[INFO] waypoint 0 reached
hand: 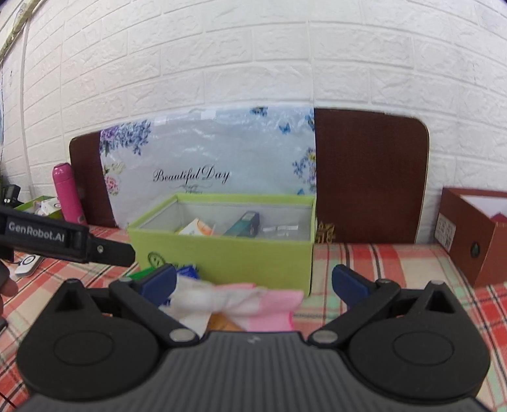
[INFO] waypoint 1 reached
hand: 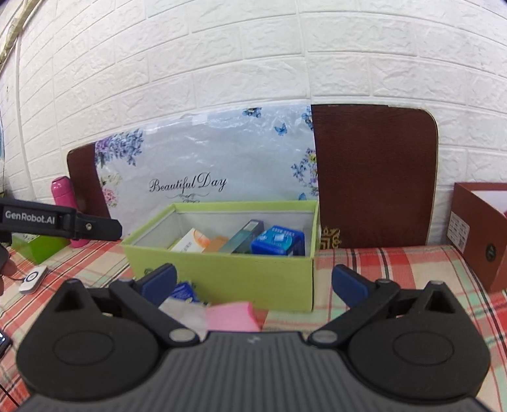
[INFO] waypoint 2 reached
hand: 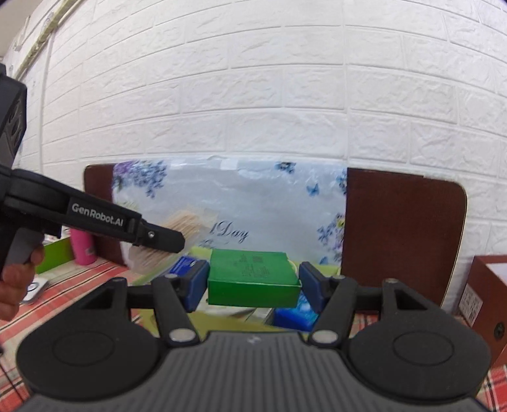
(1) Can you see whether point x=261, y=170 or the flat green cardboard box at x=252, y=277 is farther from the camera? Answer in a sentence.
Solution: For point x=261, y=170 versus the flat green cardboard box at x=252, y=277, the deeper object is point x=261, y=170.
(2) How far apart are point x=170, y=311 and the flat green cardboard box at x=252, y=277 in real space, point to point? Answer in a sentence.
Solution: The 3D distance between point x=170, y=311 and the flat green cardboard box at x=252, y=277 comes to 0.067 meters.
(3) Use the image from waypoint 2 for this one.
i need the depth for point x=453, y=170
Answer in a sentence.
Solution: The scene depth at point x=453, y=170 is 0.290 meters.
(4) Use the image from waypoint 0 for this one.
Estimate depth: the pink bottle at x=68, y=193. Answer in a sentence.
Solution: The z-distance from the camera to the pink bottle at x=68, y=193 is 0.505 meters.
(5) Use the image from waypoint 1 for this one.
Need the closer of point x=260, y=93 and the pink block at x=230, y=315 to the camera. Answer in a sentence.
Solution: Comparing point x=260, y=93 with the pink block at x=230, y=315, the nearer to the camera is the pink block at x=230, y=315.
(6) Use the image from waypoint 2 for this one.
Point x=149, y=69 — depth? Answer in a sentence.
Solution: The z-distance from the camera to point x=149, y=69 is 0.430 meters.
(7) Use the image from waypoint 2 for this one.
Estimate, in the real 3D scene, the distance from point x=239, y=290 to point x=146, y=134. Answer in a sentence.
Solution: The direct distance between point x=239, y=290 and point x=146, y=134 works out to 0.449 meters.
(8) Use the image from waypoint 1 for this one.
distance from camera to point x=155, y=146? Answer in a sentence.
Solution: Point x=155, y=146 is at a depth of 0.428 meters.
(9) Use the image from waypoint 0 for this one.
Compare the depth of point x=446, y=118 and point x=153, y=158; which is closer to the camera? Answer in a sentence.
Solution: In the comparison between point x=446, y=118 and point x=153, y=158, the closer to the camera is point x=446, y=118.
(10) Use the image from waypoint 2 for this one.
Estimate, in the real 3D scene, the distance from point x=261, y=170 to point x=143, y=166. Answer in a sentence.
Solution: The actual distance between point x=261, y=170 and point x=143, y=166 is close to 0.250 meters.
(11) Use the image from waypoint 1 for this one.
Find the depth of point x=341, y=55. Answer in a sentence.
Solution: The scene depth at point x=341, y=55 is 0.315 meters.
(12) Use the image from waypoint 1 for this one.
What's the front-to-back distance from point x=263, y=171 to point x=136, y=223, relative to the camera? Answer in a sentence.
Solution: The extra depth of point x=136, y=223 over point x=263, y=171 is 0.120 meters.
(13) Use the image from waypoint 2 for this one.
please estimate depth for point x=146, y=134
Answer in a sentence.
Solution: The estimated depth of point x=146, y=134 from the camera is 0.464 meters.
